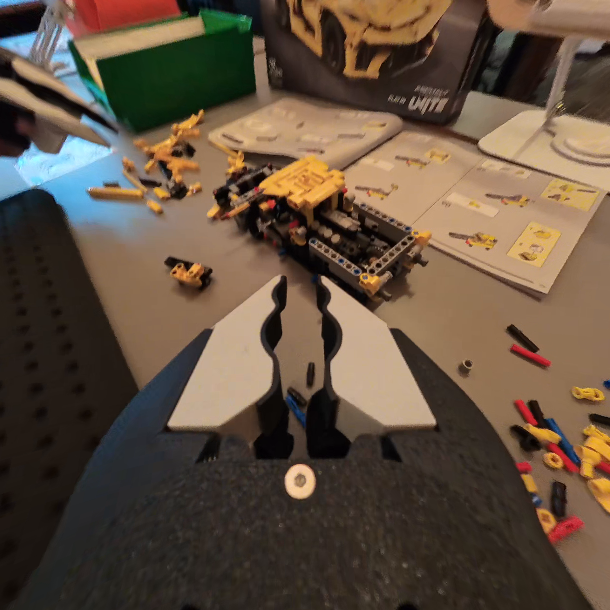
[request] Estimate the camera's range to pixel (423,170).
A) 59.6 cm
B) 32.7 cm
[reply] B
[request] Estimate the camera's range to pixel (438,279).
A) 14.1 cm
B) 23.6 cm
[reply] B
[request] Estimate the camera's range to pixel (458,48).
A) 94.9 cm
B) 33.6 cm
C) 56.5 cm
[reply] B
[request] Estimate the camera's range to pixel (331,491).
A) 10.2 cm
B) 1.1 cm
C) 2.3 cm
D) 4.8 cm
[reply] D
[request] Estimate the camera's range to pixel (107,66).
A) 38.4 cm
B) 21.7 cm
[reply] A
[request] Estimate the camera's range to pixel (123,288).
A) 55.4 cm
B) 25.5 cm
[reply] B
